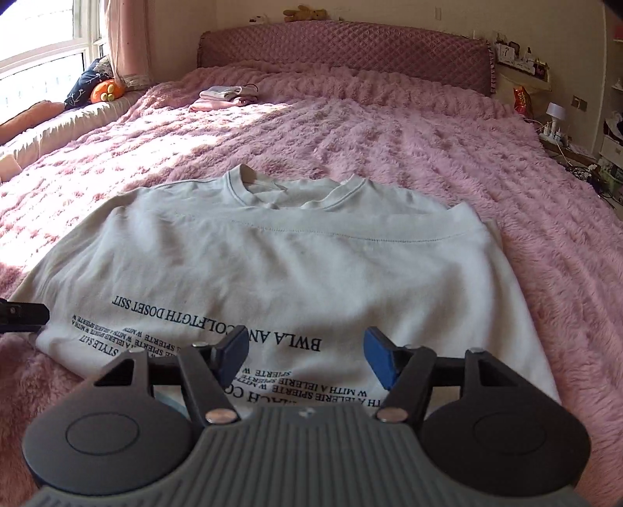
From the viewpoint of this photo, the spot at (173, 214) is 32cm away.
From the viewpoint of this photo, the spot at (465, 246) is 26cm away.
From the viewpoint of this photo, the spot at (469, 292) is 22cm away.
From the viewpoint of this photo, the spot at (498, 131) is 90cm away.
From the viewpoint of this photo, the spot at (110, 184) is 43cm away.
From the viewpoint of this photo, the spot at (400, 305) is 21cm away.
